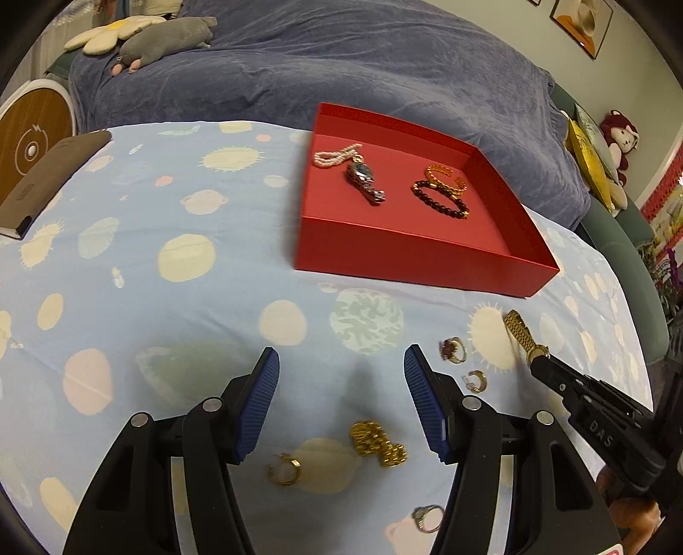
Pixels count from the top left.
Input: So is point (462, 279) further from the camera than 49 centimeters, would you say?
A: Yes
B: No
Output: B
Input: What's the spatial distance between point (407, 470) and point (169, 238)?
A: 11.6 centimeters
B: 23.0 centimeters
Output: B
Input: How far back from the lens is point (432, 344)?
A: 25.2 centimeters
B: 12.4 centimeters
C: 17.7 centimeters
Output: C
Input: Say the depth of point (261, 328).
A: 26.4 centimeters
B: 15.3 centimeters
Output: B
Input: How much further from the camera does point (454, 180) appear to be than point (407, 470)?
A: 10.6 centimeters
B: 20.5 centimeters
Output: B
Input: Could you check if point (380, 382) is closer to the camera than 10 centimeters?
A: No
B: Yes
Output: A
